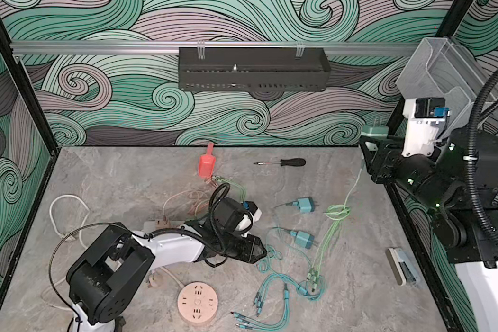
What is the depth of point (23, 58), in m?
1.008
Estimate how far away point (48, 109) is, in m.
1.152
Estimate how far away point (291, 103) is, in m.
1.147
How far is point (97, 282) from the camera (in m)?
0.511
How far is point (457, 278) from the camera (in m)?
0.916
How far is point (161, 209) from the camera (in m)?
1.071
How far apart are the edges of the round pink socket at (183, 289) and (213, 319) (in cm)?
10.5
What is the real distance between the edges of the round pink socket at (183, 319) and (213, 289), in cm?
10.4
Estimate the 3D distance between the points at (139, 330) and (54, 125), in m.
0.753
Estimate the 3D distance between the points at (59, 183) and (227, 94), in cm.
62.1
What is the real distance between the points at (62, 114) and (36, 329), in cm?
67.5
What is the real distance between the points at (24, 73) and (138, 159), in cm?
43.5
